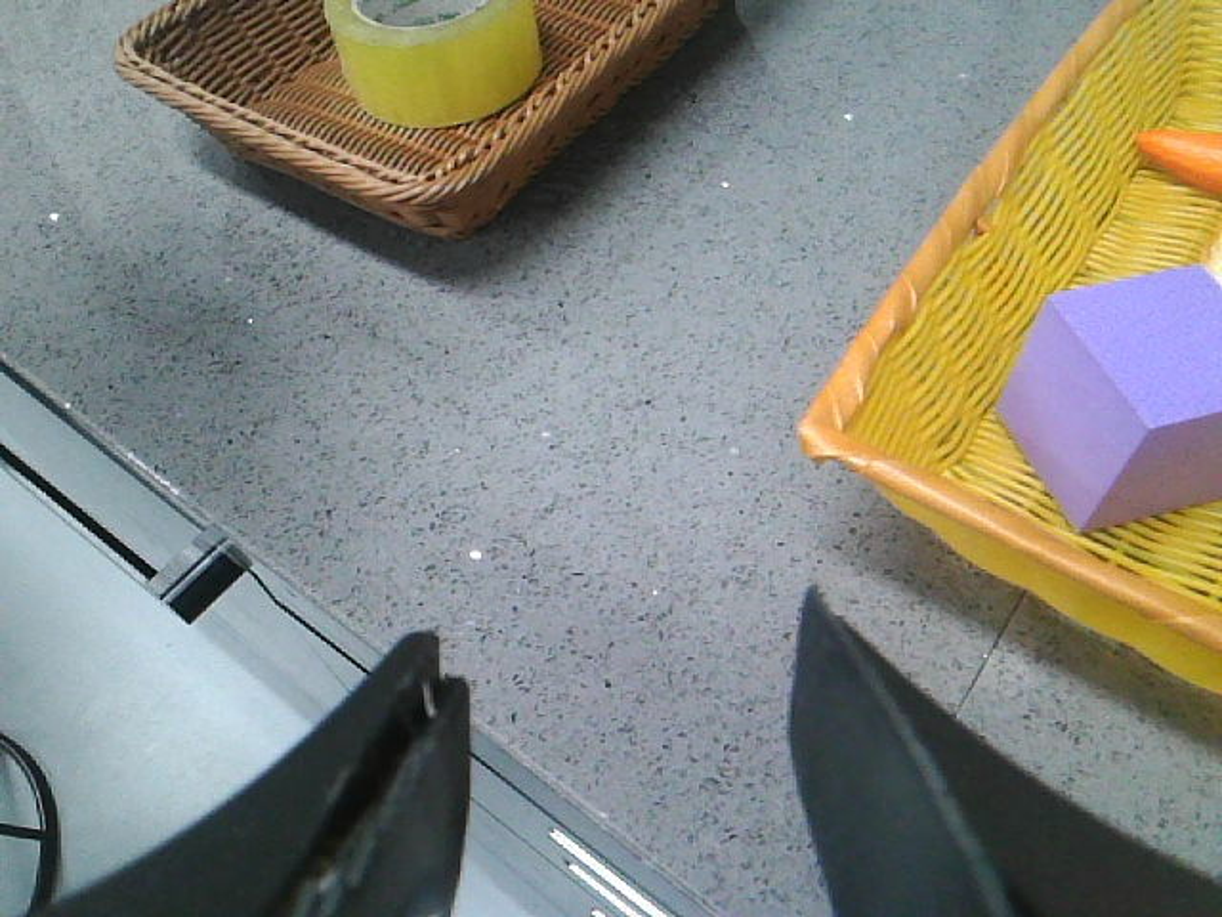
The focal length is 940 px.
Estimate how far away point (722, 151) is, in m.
0.51
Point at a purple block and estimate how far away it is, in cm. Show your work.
Pixel: (1127, 394)
Endpoints: (1110, 283), (1110, 528)
Span in the image = 528 - 283 = 245 px
Physical span ≈ 8.3 cm
Distance = focal length · physical span / span in the image = 940 · 8.3 / 245 = 31.8 cm
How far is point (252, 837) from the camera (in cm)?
6.8
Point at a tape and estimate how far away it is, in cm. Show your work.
Pixel: (434, 54)
Endpoints: (340, 63), (543, 63)
Span in the image = 543 - 340 = 203 px
Physical span ≈ 10.9 cm
Distance = focal length · physical span / span in the image = 940 · 10.9 / 203 = 50.5 cm
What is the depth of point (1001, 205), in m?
0.38
